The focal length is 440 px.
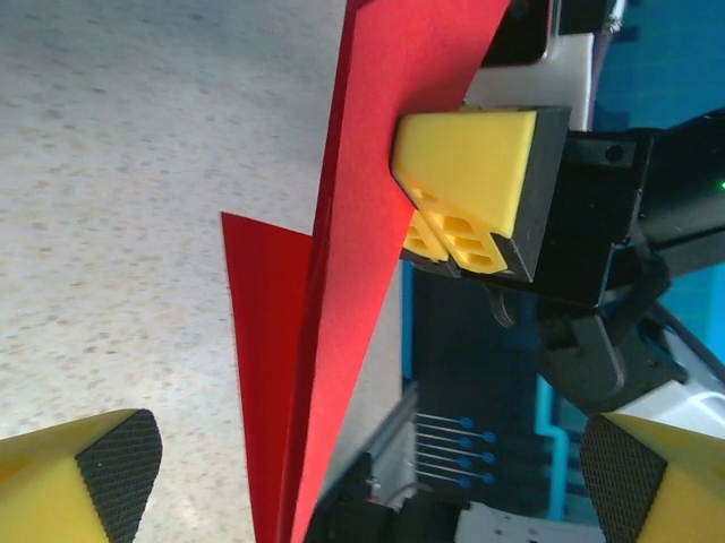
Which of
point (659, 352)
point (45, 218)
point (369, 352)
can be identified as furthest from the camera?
point (369, 352)

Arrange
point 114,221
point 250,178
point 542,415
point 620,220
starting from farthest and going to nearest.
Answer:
1. point 542,415
2. point 250,178
3. point 114,221
4. point 620,220

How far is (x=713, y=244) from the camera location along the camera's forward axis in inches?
8.57

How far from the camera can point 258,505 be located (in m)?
0.10

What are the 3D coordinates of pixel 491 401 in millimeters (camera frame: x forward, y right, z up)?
(702, 205, -208)

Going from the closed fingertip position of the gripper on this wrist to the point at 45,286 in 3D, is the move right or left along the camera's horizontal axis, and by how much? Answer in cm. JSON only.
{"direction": "left", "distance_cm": 14.7}

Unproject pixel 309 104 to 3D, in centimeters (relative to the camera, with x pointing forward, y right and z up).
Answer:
(40.3, -4.8, 15.2)

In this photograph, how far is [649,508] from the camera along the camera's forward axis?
0.07 meters

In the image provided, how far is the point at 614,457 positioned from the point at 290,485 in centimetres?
6.6

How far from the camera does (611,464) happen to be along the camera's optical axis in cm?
8.2

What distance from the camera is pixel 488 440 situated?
2.325 feet

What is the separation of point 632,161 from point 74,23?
0.822 ft

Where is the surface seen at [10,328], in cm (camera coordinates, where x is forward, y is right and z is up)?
(18.8, -15.2, -2.5)

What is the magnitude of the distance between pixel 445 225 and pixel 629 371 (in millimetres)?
189

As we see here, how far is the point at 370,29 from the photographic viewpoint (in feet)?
0.31

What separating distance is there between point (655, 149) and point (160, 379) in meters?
0.29

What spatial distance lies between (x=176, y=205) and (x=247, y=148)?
8.2 centimetres

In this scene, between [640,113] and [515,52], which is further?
[640,113]

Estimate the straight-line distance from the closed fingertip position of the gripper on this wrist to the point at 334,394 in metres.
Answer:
0.01

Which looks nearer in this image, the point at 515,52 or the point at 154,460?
the point at 154,460

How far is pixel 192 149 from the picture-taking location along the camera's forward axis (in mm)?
277

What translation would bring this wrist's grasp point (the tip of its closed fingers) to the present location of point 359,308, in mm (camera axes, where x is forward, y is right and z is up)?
(14, -2, 25)

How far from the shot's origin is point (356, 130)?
3.79 inches

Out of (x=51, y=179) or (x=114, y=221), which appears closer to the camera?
(x=51, y=179)

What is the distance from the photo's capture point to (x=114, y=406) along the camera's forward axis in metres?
0.24

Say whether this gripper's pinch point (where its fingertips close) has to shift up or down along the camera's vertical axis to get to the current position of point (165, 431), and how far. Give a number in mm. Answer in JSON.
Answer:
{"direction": "down", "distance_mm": 64}

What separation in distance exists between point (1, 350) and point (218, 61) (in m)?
0.21
